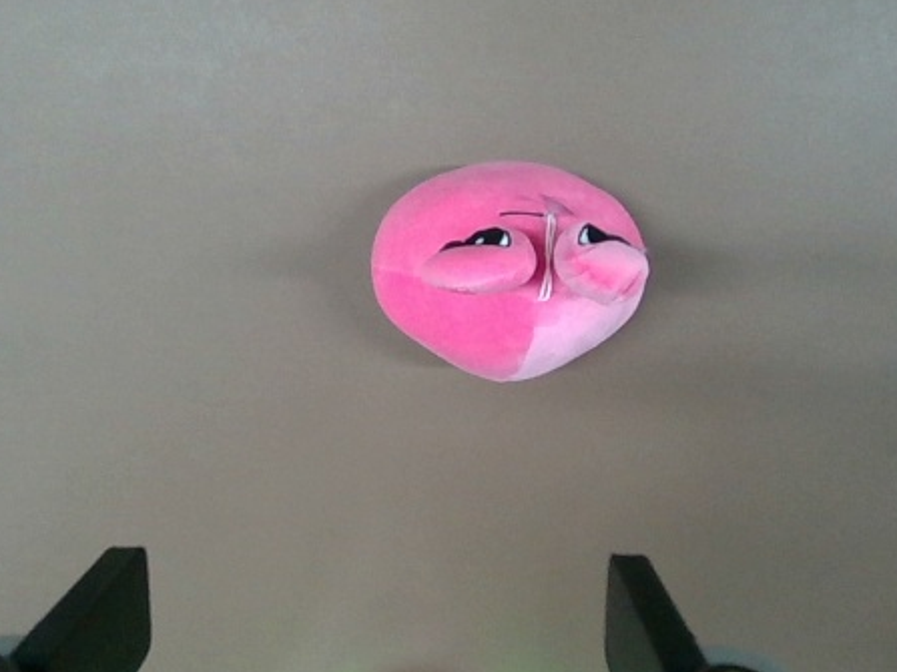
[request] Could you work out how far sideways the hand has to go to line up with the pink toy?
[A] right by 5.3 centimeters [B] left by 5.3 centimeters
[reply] [A]
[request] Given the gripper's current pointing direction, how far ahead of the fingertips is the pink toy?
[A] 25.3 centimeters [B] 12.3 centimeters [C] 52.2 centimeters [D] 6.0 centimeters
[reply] [A]
